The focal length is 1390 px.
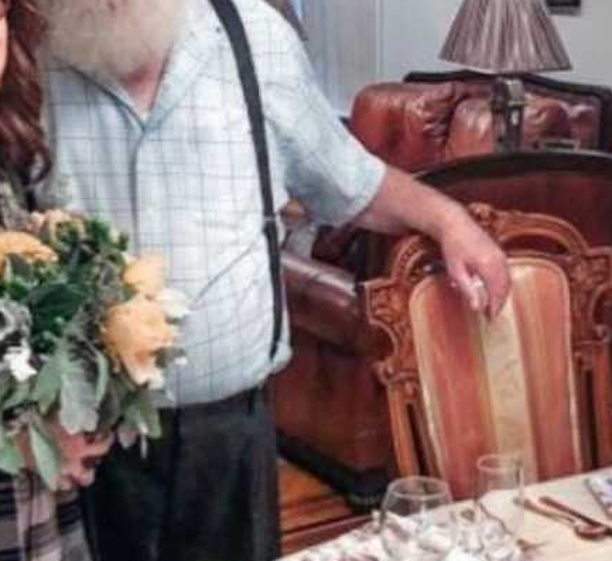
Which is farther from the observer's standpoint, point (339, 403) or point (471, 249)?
point (339, 403)

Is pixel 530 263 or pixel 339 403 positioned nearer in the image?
pixel 530 263

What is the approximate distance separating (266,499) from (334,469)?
1687 mm

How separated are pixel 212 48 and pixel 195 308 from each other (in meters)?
0.38

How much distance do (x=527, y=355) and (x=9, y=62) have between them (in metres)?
0.82

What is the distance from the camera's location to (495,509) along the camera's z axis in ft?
4.91

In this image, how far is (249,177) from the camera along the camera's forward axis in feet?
6.59

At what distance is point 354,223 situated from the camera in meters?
2.19

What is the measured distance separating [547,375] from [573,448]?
13cm

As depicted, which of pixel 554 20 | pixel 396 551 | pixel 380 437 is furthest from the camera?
pixel 554 20

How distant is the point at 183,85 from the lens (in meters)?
1.98

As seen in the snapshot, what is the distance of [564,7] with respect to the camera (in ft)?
17.7

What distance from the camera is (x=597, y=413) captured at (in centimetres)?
210

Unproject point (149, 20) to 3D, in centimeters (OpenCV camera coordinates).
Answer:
(-21, -35, 195)

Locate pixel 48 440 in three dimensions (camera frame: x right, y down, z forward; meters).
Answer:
(-0.28, 0.18, 1.56)

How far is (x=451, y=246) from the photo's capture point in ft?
6.35

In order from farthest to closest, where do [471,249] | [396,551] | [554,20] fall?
[554,20]
[471,249]
[396,551]

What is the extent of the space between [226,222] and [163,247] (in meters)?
0.10

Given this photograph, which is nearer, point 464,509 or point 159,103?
point 464,509

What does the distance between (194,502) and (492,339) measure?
49 cm

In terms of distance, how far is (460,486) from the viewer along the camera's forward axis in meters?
1.97

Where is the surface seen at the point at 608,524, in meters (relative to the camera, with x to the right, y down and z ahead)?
(0.36, 0.29, 1.64)

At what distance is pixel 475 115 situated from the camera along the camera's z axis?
5.24 meters
